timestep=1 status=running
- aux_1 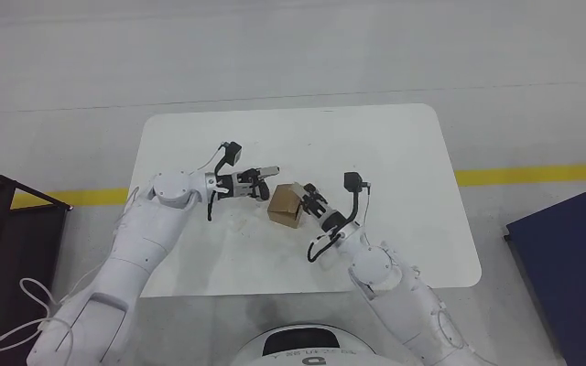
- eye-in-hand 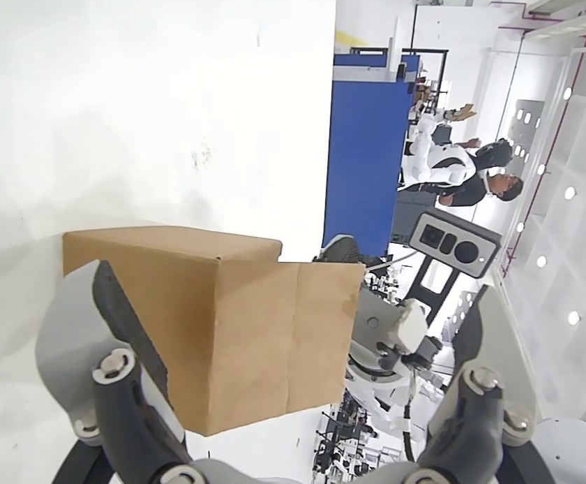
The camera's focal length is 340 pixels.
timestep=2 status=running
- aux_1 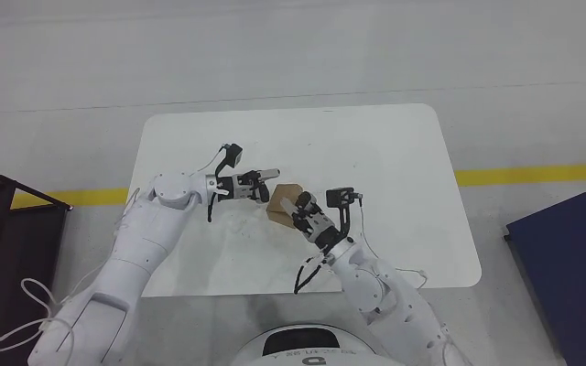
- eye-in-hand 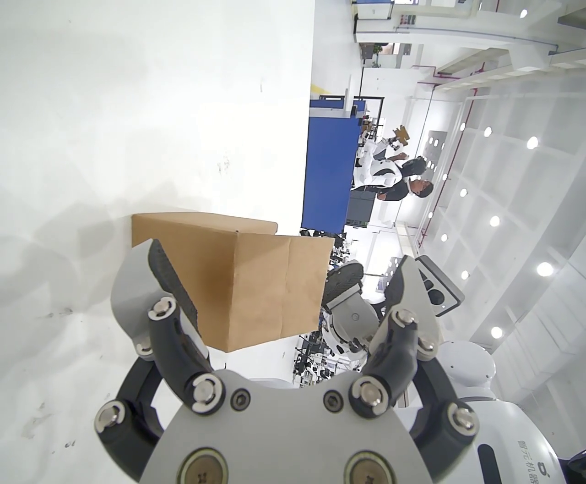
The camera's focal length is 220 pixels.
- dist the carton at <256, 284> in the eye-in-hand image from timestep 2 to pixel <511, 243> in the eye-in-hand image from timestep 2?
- 627.0 cm
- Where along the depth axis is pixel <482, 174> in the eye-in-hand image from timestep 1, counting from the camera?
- 246.3 cm
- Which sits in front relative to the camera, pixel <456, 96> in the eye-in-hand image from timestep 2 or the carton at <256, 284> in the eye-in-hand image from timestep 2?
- The carton at <256, 284> in the eye-in-hand image from timestep 2
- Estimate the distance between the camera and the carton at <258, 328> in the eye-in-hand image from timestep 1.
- 14.2 cm
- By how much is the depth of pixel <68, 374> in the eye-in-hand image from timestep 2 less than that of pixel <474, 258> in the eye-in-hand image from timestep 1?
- 13.2 cm
